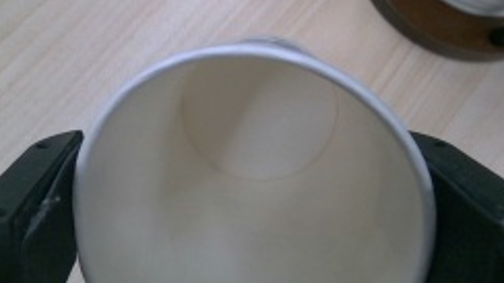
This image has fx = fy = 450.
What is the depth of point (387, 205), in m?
0.090
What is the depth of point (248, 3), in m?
0.203
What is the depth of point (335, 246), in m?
0.099
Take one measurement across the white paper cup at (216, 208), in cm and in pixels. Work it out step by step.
Actual size ≈ 6.5 cm
Opposite edges: (75, 208), (432, 208)
Size in the image = 432 - 75 = 357 px
